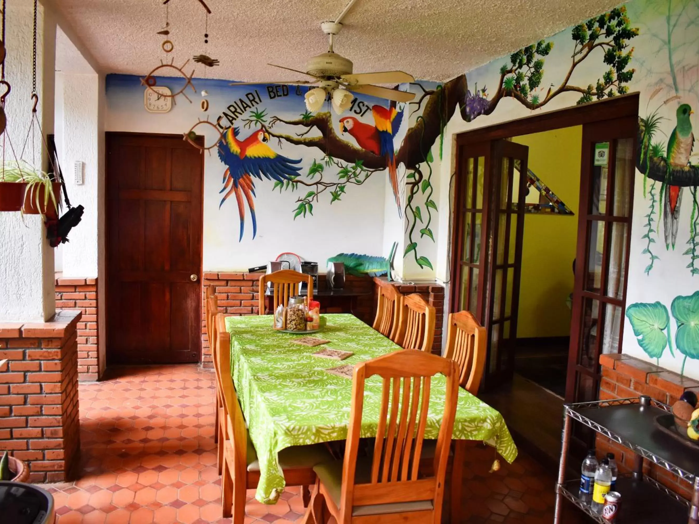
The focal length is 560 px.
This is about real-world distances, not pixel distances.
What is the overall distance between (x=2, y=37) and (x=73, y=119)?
1.84 meters

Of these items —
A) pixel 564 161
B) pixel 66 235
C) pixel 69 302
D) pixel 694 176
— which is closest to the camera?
pixel 694 176

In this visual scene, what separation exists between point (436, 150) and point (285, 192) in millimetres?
1384

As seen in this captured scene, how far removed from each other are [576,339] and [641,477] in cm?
95

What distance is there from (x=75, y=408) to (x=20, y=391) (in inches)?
16.4

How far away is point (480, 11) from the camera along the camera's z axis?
3.02m

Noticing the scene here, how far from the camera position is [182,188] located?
193 inches

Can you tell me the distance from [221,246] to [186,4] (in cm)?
227

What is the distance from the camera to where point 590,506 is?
2.23 metres

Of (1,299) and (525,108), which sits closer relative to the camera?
(1,299)

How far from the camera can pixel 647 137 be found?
2.70m

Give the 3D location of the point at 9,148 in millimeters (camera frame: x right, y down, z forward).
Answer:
(-1737, -581, 2838)

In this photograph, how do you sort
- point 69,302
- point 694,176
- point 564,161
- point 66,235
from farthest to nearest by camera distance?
point 564,161
point 69,302
point 66,235
point 694,176

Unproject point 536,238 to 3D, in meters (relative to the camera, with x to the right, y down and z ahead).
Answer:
(1.99, -0.25, 5.90)

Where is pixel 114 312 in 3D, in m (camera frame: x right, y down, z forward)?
(-2.07, 0.44, 4.90)

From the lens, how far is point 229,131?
4.79 m

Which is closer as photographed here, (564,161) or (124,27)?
(124,27)

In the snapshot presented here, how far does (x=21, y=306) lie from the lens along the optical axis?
2896 millimetres

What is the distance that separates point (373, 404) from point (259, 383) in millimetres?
521

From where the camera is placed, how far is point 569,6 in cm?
289

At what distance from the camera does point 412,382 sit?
7.36 feet

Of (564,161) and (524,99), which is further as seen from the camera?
(564,161)

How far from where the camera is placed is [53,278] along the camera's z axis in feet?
10.2
